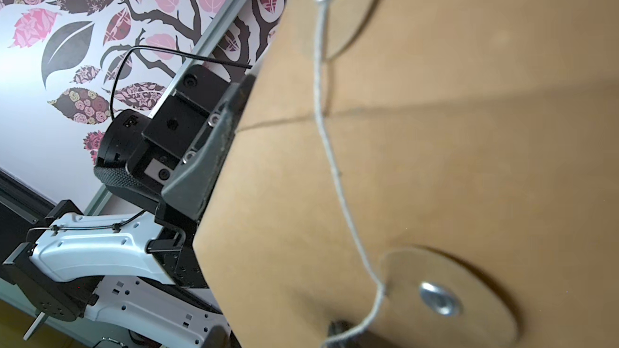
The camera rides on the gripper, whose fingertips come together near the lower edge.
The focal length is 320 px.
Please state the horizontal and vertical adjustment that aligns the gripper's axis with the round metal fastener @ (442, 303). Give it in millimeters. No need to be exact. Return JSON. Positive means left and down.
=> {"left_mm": -33, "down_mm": -36}
